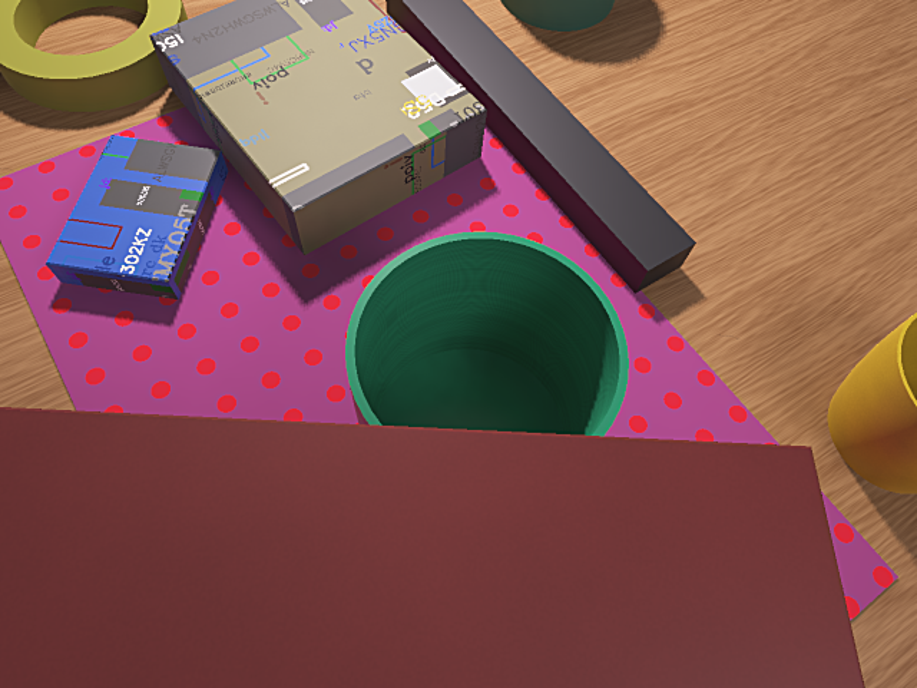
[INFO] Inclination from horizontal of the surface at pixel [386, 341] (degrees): 89
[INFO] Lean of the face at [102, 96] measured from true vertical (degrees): 0
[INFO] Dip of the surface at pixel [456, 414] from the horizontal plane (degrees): 0
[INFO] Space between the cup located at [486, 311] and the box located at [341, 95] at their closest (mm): 83
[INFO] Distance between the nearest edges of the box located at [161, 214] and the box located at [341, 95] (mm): 4
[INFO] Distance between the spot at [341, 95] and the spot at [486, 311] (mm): 153
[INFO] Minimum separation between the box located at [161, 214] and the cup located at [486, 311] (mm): 114
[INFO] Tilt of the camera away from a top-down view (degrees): 28
